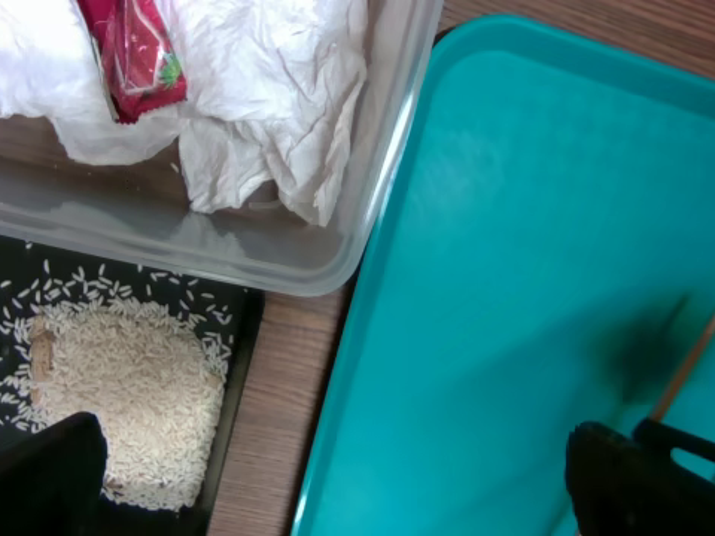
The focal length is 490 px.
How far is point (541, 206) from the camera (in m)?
0.285
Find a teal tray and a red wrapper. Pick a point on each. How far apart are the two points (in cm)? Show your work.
Teal tray: at (602, 194), depth ≈ 28.8 cm
Red wrapper: at (146, 84), depth ≈ 21.9 cm
Difference in the image plane ≈ 24.9 cm
Depth difference = 28.8 − 21.9 = 6.9 cm
Straight-line distance = √(difference in the image plane² + depth difference²) = √(24.9² + 6.9²) = 25.8 cm
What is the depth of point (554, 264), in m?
0.294
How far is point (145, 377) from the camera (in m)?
0.279
